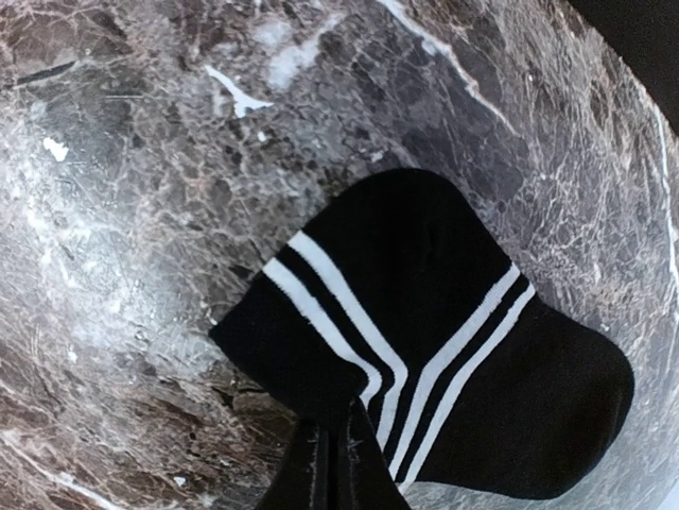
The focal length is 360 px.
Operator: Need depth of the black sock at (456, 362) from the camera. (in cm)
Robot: 9.7
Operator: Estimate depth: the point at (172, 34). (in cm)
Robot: 7.0
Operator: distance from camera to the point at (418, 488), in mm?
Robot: 110
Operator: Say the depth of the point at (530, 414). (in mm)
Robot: 112
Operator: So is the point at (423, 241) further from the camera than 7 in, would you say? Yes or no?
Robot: no
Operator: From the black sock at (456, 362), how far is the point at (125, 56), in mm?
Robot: 119
